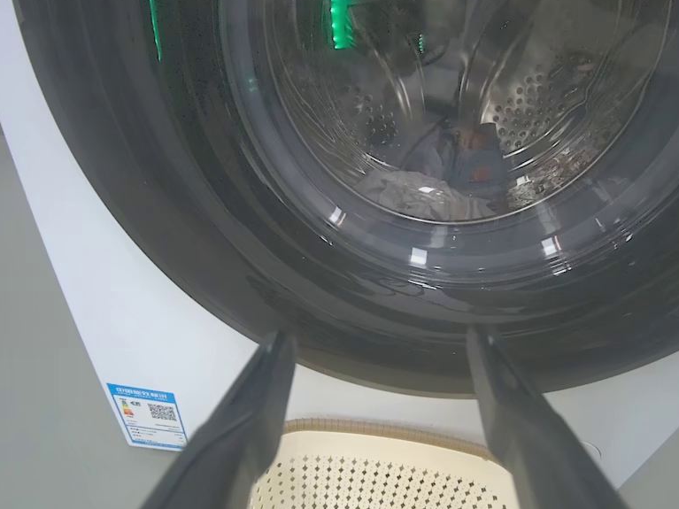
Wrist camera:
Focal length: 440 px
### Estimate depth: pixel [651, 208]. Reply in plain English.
265mm.

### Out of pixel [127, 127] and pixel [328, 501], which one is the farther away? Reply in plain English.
pixel [328, 501]

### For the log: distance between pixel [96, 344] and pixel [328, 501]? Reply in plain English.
~280mm

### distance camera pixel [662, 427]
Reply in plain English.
About 388mm from the camera.

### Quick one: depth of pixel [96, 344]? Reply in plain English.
I'd say 405mm.

